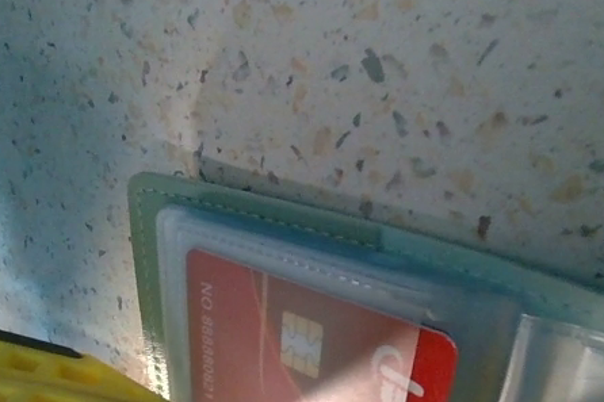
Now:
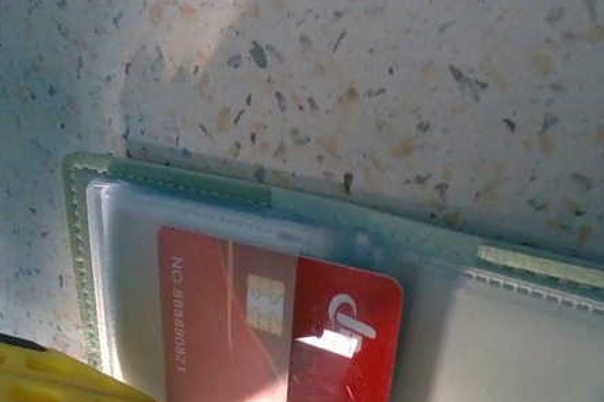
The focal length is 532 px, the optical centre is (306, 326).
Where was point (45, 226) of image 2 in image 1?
[103, 244]
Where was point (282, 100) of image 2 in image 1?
[401, 123]
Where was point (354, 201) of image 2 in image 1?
[490, 249]
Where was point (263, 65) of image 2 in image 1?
[379, 79]
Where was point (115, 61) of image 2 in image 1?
[189, 67]
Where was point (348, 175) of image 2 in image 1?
[485, 218]
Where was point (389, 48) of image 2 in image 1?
[559, 64]
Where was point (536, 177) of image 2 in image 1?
out of view
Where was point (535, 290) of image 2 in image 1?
out of view
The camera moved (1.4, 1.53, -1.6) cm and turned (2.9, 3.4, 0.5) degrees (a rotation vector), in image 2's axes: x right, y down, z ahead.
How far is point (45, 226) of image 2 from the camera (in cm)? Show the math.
Match in image 1: (103, 244)
Lens distortion: small
Without the rotation = (103, 244) rotated by (-2.9, -3.4, -0.5) degrees = (67, 272)
Parallax in y = 272 - 226 = 46 px
Pixels from centre = 272 - 326 = -54 px
Depth = (focal length * move down - pixels from centre * move ahead) / parallax = (532 * 1.53 - (-54) * (-1.6)) / 46 = (813.96 - 86.4) / 46 = 727.56 / 46 = 15.8 cm
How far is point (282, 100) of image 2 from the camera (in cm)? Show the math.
Match in image 1: (401, 123)
Lens distortion: small
Without the rotation = (401, 123) rotated by (-2.9, -3.4, -0.5) degrees = (366, 154)
Parallax in x = 366 - 282 = 84 px
Pixels from centre = 366 - 306 = 60 px
Depth = (focal length * move right - pixels from centre * move ahead) / parallax = (532 * 1.4 - 60 * (-1.6)) / 84 = (744.8 - (-96)) / 84 = 840.8 / 84 = 10.0 cm
